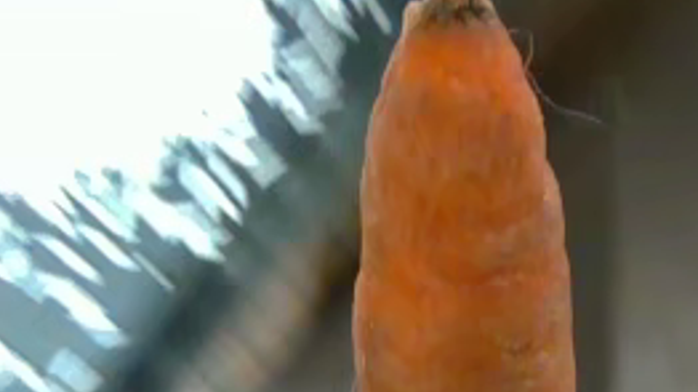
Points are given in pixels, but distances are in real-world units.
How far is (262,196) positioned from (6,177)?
0.149 feet

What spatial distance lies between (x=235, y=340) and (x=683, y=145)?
4.11 inches

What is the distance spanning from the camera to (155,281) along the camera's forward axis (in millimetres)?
172

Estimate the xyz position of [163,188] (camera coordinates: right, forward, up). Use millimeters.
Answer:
(-34, 171, 1)

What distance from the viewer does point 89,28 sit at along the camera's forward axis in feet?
0.550

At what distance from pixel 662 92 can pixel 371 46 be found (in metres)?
0.064

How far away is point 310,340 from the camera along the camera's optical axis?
17.7cm

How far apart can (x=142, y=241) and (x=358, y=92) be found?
5.0 cm

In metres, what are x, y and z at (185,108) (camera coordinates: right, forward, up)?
(-0.030, 0.171, 0.016)

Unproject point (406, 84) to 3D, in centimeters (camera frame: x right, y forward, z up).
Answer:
(0.5, 8.0, 1.0)

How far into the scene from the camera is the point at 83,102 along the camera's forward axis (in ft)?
0.551

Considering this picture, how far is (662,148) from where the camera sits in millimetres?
185

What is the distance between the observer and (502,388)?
76 mm

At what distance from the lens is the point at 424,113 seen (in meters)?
0.078

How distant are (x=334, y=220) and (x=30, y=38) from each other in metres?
0.063

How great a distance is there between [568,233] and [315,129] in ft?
0.190

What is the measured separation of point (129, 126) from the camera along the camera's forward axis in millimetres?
169

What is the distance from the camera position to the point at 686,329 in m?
0.188
